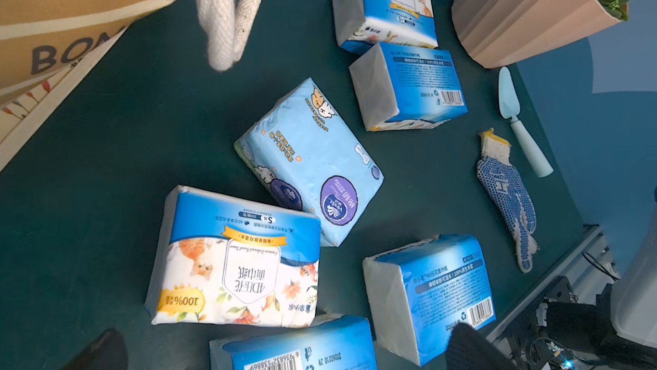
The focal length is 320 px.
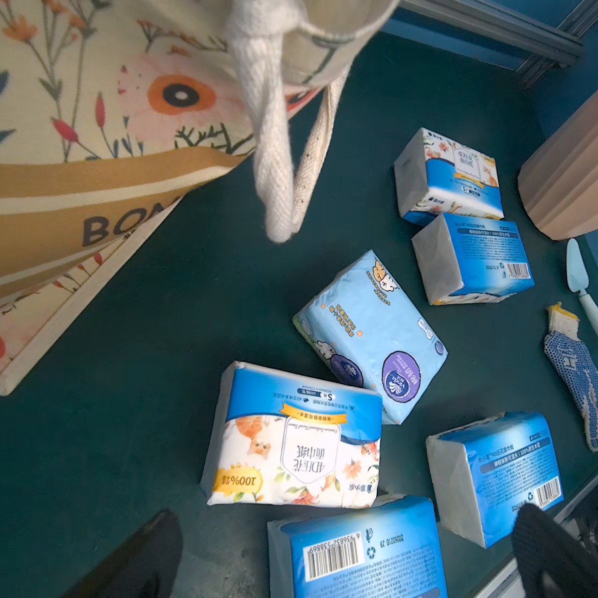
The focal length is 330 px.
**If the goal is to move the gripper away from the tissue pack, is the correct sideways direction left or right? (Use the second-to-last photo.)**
left

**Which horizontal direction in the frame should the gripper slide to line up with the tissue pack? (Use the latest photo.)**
right

